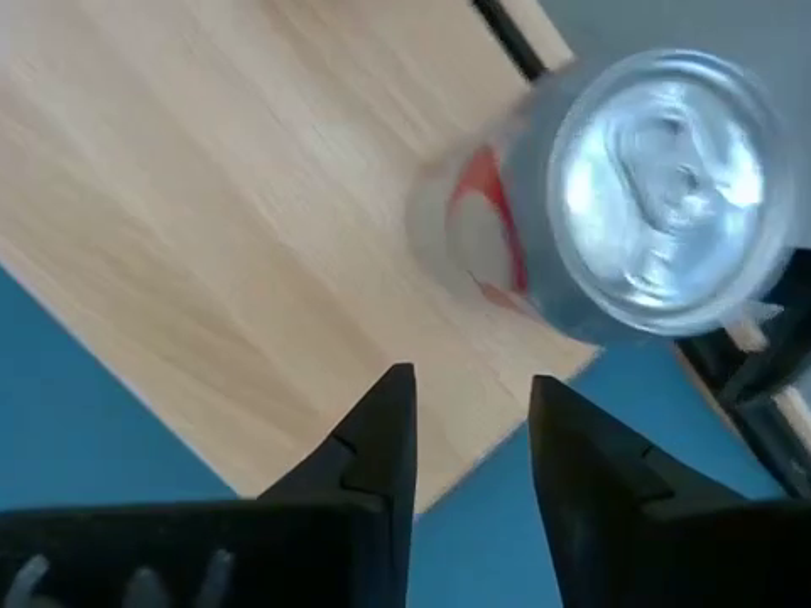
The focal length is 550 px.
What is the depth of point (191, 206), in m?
0.199
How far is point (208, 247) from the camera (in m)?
0.202
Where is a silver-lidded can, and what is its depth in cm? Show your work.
Position in the image: (619, 217)
Edge pixels: (610, 66), (631, 336)
Apparent size = sqrt((631 - 610)**2 + (336 - 66)**2) = 271 px
Real size ~ 5.5 cm
Distance from the camera = focal length * real size / apparent size = 550 * 5.5 / 271 = 11.2 cm
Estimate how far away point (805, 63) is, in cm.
103.3
